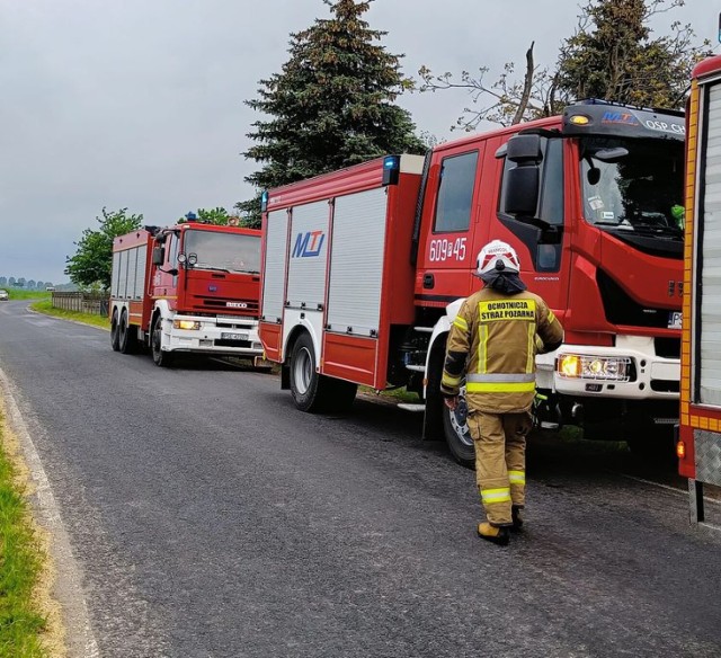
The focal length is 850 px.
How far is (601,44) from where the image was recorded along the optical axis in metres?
20.1

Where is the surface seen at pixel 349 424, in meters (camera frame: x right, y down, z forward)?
(-0.12, 1.09, 9.81)

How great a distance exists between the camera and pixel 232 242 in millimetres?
16234

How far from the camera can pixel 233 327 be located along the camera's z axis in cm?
1625

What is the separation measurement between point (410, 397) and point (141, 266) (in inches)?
336

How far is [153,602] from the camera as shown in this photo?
4.07 meters

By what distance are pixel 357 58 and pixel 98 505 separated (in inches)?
805

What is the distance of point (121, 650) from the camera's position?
353 cm

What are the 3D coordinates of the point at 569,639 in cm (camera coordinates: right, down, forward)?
(90, 134, 368)

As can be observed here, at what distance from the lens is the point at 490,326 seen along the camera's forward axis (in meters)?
5.32

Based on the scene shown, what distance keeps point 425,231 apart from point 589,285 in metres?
2.26

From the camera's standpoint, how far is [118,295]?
69.3 feet

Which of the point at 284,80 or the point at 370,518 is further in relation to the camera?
the point at 284,80

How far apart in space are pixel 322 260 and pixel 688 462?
652cm

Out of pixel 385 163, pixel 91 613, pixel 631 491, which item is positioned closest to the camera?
pixel 91 613

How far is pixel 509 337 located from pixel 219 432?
14.4ft

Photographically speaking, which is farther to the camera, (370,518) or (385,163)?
(385,163)

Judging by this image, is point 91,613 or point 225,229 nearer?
point 91,613

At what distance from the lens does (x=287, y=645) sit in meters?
3.61

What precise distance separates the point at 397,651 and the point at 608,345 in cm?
344

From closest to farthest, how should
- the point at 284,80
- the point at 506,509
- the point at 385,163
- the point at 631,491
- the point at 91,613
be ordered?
the point at 91,613 < the point at 506,509 < the point at 631,491 < the point at 385,163 < the point at 284,80

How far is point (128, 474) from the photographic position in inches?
266

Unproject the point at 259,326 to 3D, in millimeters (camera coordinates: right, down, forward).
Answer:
(-1442, -40, 12219)
